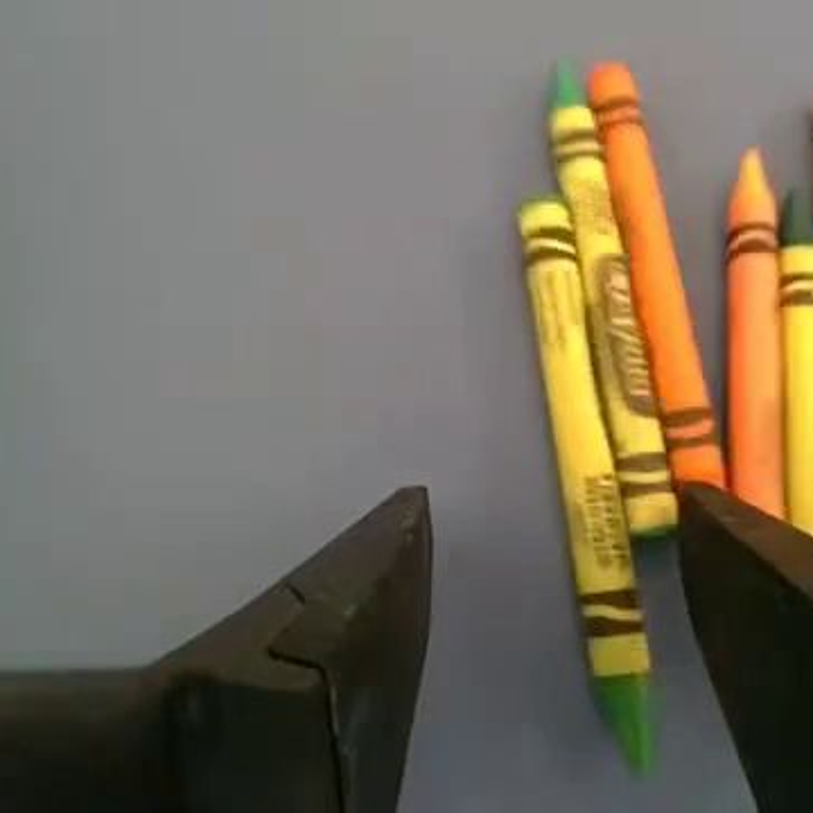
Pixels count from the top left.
Taking image rows numbered from the bottom, is the row of the yellow-green crayon at (613,619) minus the row of the orange crayon at (698,464) negative or positive?
Answer:
negative
Turning the photo upside down by spinning it 180 degrees, on which side would the orange crayon at (698,464) appear, left or right?
Answer:
left
A horizontal line sweeps down the photo from the top edge. Which of the orange crayon at (698,464) or the yellow-green crayon at (613,619) does it touch first?
Answer:
the orange crayon
